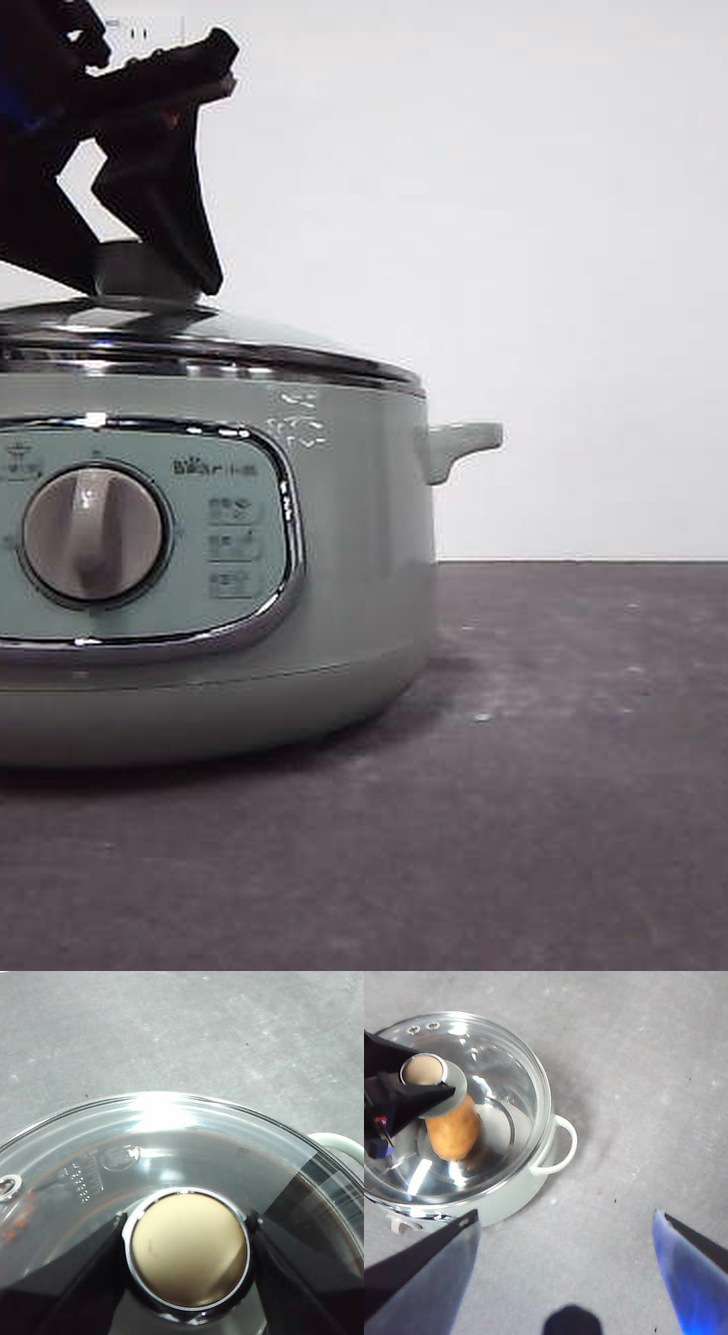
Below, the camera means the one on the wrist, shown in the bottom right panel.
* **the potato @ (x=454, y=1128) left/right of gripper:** left
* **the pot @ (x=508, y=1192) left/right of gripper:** left
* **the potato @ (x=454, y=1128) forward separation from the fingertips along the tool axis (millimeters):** 267
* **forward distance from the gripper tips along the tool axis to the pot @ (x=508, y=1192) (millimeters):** 212
